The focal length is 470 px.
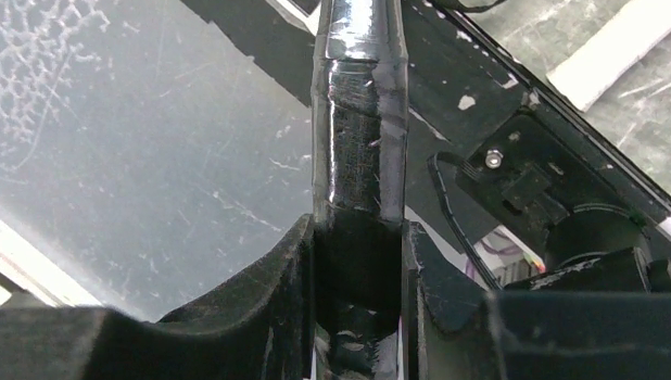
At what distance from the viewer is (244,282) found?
0.305 ft

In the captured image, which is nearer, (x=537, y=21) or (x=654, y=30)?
(x=654, y=30)

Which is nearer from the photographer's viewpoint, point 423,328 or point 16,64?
point 423,328

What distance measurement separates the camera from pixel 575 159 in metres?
0.28

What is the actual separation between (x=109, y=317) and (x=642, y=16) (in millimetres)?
276

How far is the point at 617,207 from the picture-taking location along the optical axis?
0.28 metres

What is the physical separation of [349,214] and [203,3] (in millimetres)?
278

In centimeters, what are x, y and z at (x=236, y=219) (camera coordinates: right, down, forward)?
(-8.7, 2.6, 43.1)

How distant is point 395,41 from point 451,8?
7.09 inches

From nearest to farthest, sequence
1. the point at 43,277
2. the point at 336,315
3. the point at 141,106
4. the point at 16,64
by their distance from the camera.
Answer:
the point at 336,315 < the point at 141,106 < the point at 16,64 < the point at 43,277

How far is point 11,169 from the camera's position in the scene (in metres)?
0.53

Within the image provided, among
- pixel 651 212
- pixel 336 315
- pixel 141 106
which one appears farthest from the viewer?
pixel 141 106

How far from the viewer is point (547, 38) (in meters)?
0.27

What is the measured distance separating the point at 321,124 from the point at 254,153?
0.888ft

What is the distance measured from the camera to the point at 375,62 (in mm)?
120

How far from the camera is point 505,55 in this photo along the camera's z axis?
28.0 cm

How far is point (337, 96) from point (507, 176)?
0.716 ft

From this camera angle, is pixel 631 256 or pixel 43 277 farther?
pixel 43 277

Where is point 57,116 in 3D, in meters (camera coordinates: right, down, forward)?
(-0.258, -0.069, 0.462)

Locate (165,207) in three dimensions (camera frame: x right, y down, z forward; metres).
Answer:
(-0.158, 0.016, 0.461)

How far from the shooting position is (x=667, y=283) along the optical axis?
18.7cm

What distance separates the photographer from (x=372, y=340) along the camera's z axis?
5.17 inches

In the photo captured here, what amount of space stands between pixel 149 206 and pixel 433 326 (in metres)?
0.45
